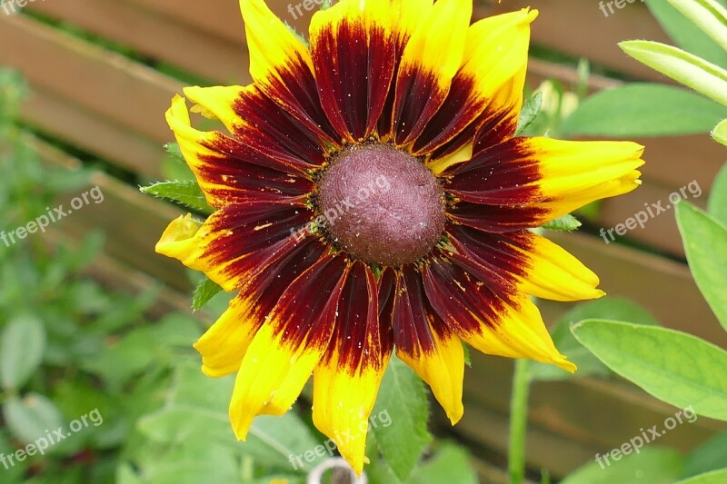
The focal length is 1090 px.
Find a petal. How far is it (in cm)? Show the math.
Location: (353, 368)
Edge pixels: (342, 455), (363, 264)
Span in pixels = sqrt((363 - 342)**2 + (455 - 264)**2) = 192 px
Real span ~ 4.0 cm
Distance from the camera = focal length * real span / span in pixels = 1090 * 4.0 / 192 = 22.7 cm
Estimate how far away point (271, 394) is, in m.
0.220
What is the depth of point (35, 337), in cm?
40.2
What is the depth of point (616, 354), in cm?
23.3
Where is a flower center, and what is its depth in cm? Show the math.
Location: (381, 204)
Edge pixels: (325, 171), (438, 240)
Span in pixels = sqrt((438 - 325)**2 + (240 - 171)**2) = 132 px
Real span ~ 2.8 cm
Distance from the camera = focal length * real span / span in pixels = 1090 * 2.8 / 132 = 23.1 cm
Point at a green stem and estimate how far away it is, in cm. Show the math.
Location: (519, 420)
Edge pixels: (515, 483), (522, 360)
Span in pixels = sqrt((522 - 515)**2 + (483 - 360)**2) = 123 px
Real span ~ 3.4 cm
Distance from the camera = focal length * real span / span in pixels = 1090 * 3.4 / 123 = 30.1 cm
